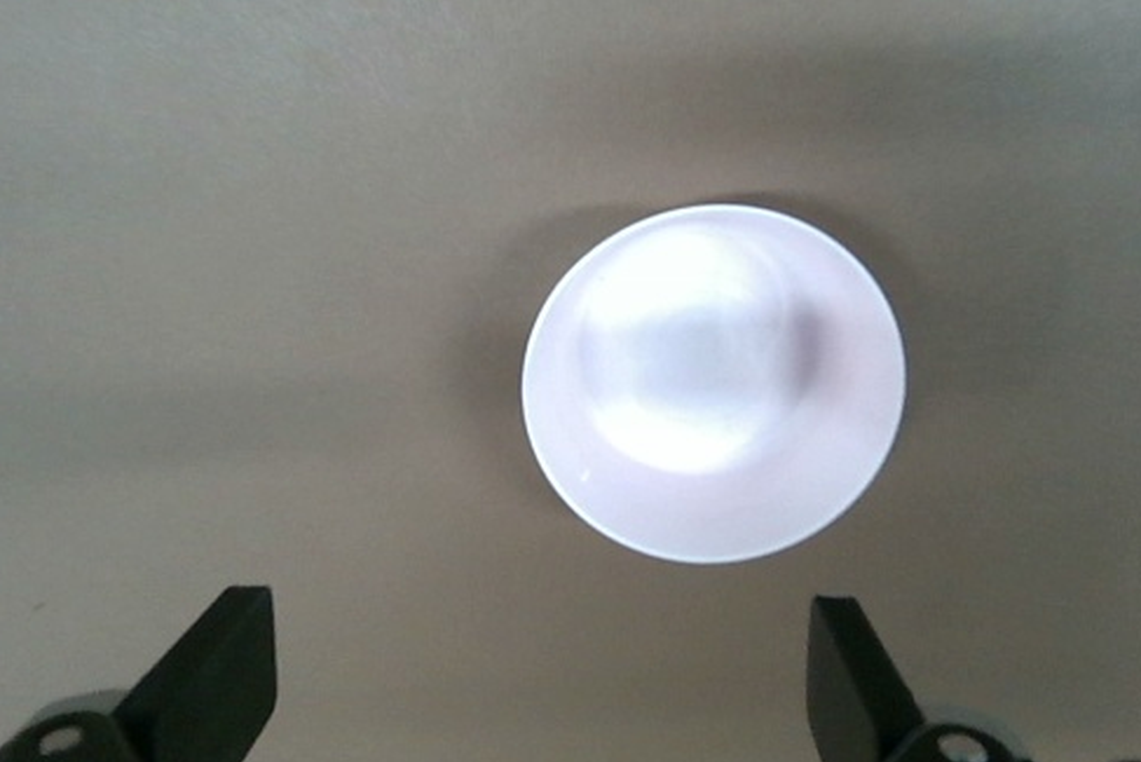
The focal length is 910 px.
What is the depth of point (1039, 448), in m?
0.33
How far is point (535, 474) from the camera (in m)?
0.33
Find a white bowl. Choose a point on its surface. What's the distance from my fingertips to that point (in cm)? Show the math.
Where the fingertips would meet: pixel (543, 646), depth ≈ 16.4 cm
White bowl: pixel (715, 381), depth ≈ 31.8 cm
Forward = object depth - fingertip depth = 31.8 - 16.4 = 15.4 cm
Right of the fingertips ≈ 5.1 cm
Down from the fingertips ≈ -3.5 cm
Straight-line distance = √(forward² + right² + down²) = √(15.4² + 5.1² + (-3.5)²) = 16.6 cm
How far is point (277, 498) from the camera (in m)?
0.33
